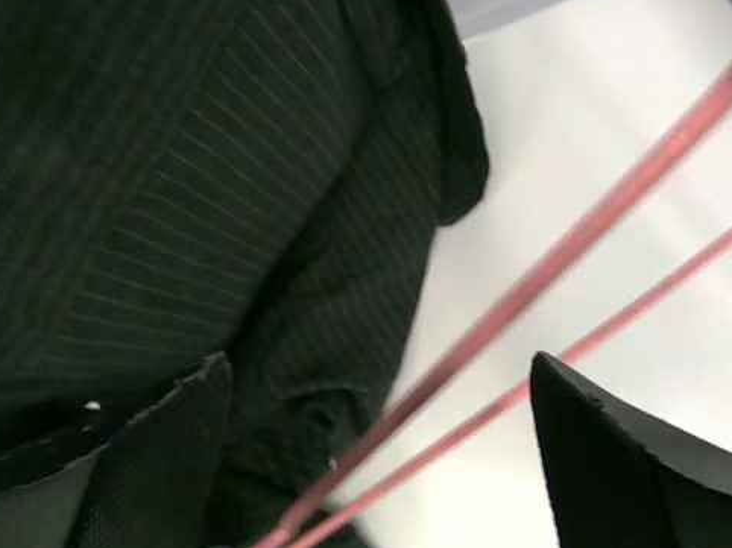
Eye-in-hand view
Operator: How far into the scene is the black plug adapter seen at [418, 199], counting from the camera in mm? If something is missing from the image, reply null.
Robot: null
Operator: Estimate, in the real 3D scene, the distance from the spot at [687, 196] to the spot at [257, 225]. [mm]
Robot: 359
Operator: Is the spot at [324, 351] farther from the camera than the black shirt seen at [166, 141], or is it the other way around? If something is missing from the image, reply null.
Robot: spot at [324, 351]
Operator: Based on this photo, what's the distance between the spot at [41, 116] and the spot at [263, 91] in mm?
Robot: 124
